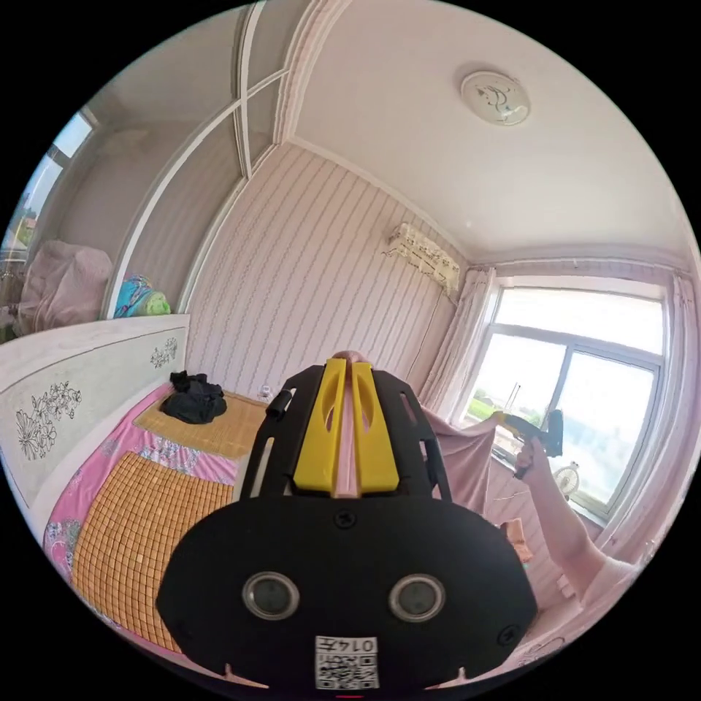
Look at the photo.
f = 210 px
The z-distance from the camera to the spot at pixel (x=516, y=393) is 203 centimeters.
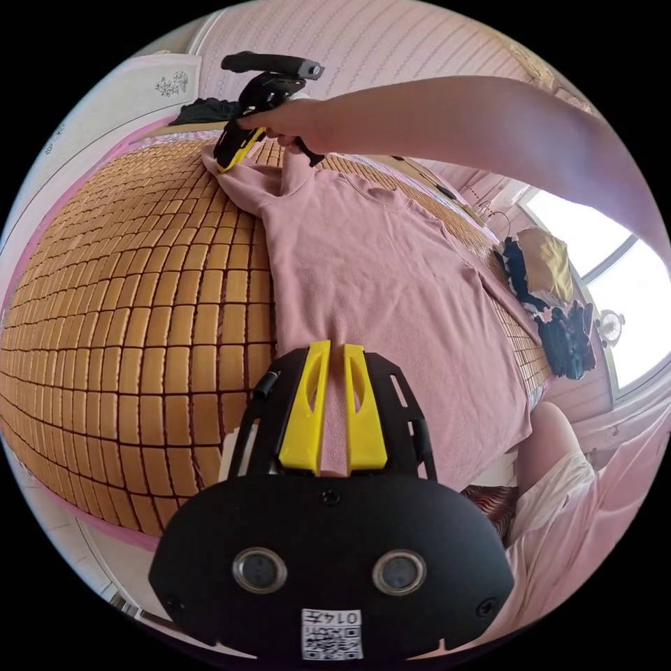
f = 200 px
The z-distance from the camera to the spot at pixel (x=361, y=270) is 27 centimeters.
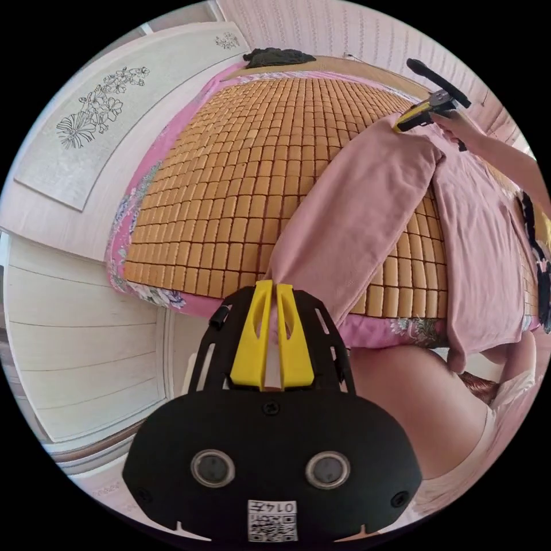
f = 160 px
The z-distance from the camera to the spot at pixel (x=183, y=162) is 31 centimeters.
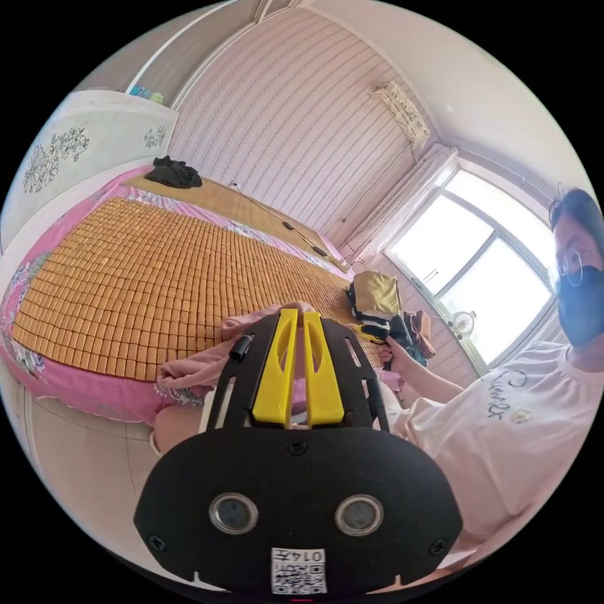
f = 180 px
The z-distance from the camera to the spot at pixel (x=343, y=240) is 290 centimeters.
